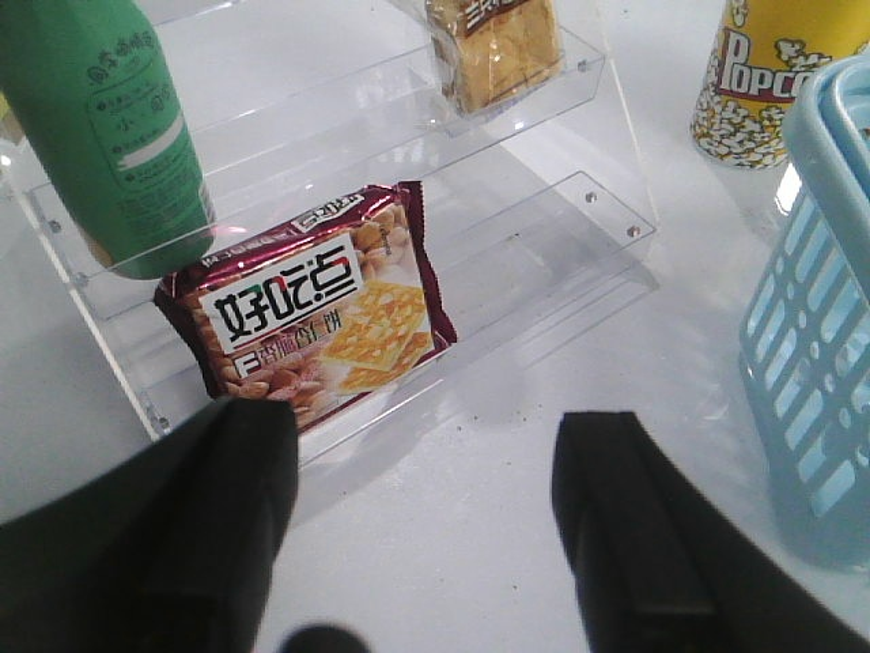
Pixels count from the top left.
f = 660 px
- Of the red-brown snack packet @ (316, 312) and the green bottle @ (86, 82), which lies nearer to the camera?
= green bottle
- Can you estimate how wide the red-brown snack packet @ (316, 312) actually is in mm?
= 136
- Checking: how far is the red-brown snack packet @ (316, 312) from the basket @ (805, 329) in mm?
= 253
